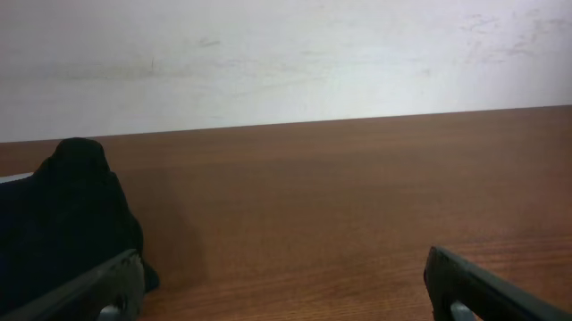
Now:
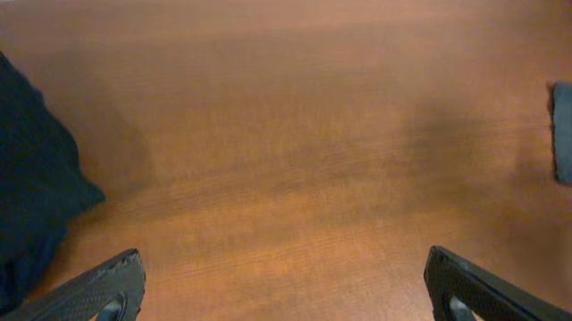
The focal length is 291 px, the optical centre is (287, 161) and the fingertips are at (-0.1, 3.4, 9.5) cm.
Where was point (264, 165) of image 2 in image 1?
[318, 269]
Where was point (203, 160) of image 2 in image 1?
[255, 261]
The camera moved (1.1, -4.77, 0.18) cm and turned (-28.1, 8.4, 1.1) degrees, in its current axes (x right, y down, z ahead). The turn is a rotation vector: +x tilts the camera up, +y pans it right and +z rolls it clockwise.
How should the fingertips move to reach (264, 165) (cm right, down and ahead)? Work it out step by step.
Match in image 1: (318, 269)
Lens distortion: small
With the camera's turn undone = (318, 269) rotated by (28.1, -8.4, -1.1) degrees = (274, 121)
Disparity in y = 121 - 165 = -44 px
Pixels from centre = 121 - 161 = -40 px
Depth = (focal length · move down - pixels from centre · move ahead) / disparity = (291 · (-4.77) - (-40) · 0.18) / (-44) = (-1388.07 - (-7.2)) / (-44) = -1380.87 / (-44) = 31.4 cm
Right of the camera = (x - centre x) · depth / focal length = (264 - 287) · 31.4 / 291 = -2.5 cm
Down from the camera = (y - centre y) · depth / focal length = (165 - 161) · 31.4 / 291 = 0.4 cm
From the fingertips = (right, down, depth) - fingertips = (-2.5, 0.4, 31.4) - (-0.1, 3.4, 9.5) = (-2.4, -3.0, 21.9) cm
Between the fingers? no
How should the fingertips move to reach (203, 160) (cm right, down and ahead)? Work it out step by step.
Match in image 1: (255, 261)
Lens distortion: small
With the camera's turn undone = (255, 261) rotated by (28.1, -8.4, -1.1) degrees = (213, 116)
Disparity in y = 116 - 160 = -44 px
Pixels from centre = 116 - 161 = -45 px
Depth = (focal length · move down - pixels from centre · move ahead) / disparity = (291 · (-4.77) - (-45) · 0.18) / (-44) = (-1388.07 - (-8.1)) / (-44) = -1379.97 / (-44) = 31.4 cm
Right of the camera = (x - centre x) · depth / focal length = (203 - 287) · 31.4 / 291 = -9.1 cm
Down from the camera = (y - centre y) · depth / focal length = (160 - 161) · 31.4 / 291 = -0.1 cm
From the fingertips = (right, down, depth) - fingertips = (-9.1, -0.1, 31.4) - (-0.1, 3.4, 9.5) = (-9.0, -3.5, 21.9) cm
Between the fingers? no
